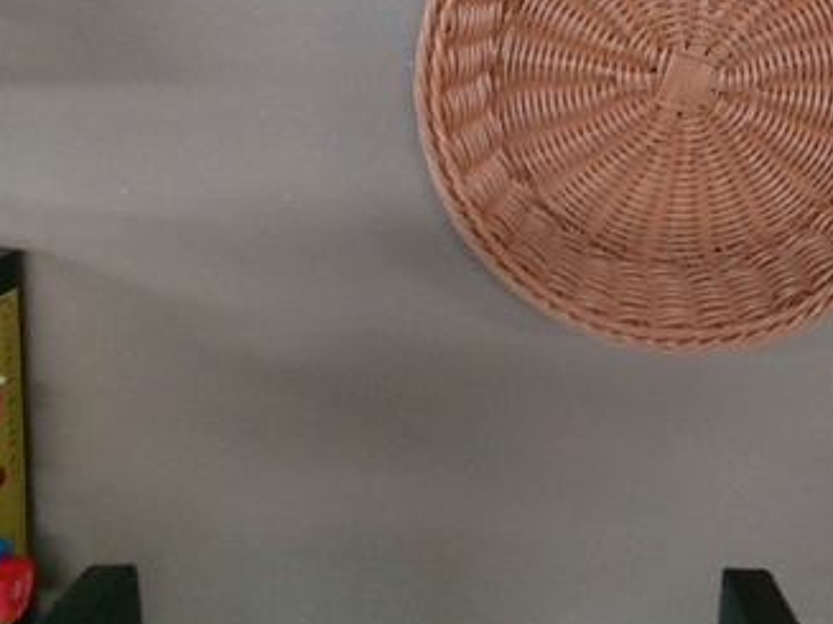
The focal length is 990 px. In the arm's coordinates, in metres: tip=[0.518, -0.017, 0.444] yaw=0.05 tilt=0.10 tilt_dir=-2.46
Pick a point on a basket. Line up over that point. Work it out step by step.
Basket: pixel (701, 67)
Spot straight below the gripper: (547, 191)
Gap right in the image ≈ 0.088 m
Gap up in the image ≈ 0.072 m
Image right, in the arm's axes = (cos(yaw), sin(yaw)) = (cos(0.05), sin(0.05)) = (0.999, 0.050)
Image up, in the arm's axes = (-sin(yaw), cos(yaw)) = (-0.050, 0.999)
Move = gap right × image right + gap up × image up = 0.088 × (0.999, 0.050) + 0.072 × (-0.050, 0.999) = (0.084, 0.076) m
Goal = tip + move = (0.518, -0.017) + (0.084, 0.076) = (0.602, 0.059) m
Length of the move = √(0.084² + 0.076²) = 0.113 m
Lined up before moving (within 0.02 m)? 0.113 ≥ 0.02, so no
